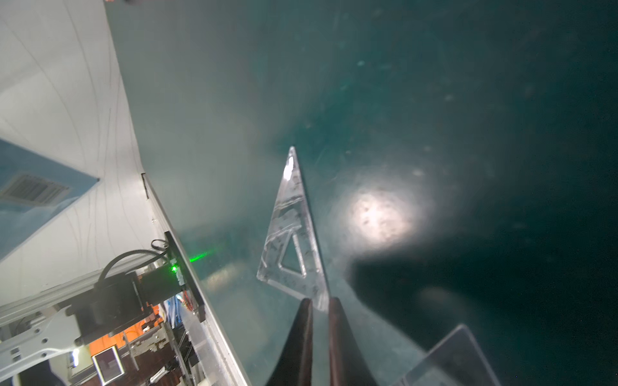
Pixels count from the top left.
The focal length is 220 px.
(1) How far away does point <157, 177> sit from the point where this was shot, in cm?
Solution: ~42.0 centimeters
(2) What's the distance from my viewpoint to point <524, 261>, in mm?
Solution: ~53 millimeters
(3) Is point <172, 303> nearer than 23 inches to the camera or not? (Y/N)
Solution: N
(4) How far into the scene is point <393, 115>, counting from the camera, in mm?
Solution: ~68 millimeters
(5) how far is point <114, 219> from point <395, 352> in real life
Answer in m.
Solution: ~0.788 meters
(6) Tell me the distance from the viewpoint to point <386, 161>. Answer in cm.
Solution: ~7.4 centimeters
